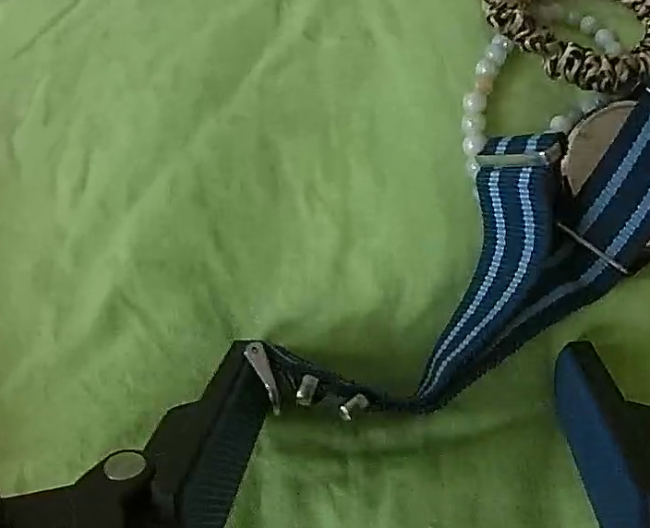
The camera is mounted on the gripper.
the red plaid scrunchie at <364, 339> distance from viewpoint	No red plaid scrunchie in this image.
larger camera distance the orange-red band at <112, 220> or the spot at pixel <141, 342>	Not visible.
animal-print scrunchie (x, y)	<575, 21>
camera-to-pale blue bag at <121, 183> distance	Not in view.
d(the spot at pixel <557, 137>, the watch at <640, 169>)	0.022 meters.
